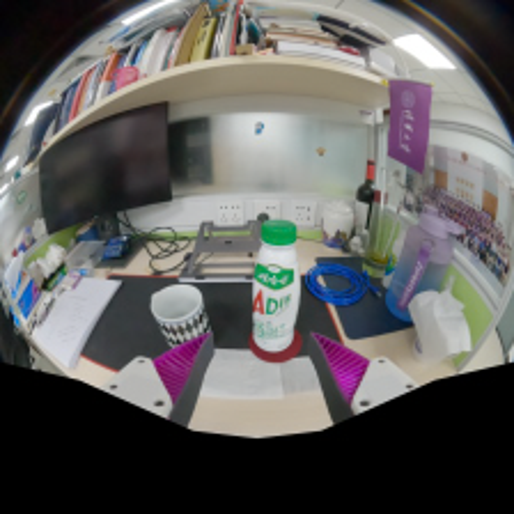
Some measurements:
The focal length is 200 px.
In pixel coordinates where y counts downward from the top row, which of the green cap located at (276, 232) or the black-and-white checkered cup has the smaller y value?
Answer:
the green cap
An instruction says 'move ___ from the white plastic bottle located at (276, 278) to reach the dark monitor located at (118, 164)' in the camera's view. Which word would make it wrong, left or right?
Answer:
right
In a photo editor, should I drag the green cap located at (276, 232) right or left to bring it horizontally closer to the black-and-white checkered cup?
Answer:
left
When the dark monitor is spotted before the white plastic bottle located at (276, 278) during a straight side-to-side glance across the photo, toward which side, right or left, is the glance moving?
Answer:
right
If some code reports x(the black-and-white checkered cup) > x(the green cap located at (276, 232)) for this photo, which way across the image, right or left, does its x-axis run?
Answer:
left
